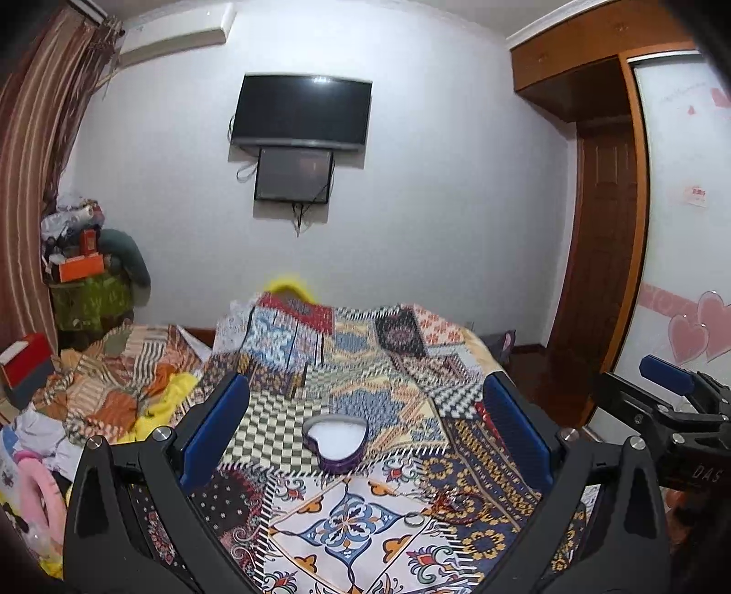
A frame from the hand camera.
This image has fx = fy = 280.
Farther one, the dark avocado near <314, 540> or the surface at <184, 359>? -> No dark avocado visible
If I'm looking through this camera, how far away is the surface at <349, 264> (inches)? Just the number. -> 62
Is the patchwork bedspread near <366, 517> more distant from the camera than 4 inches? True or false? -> True
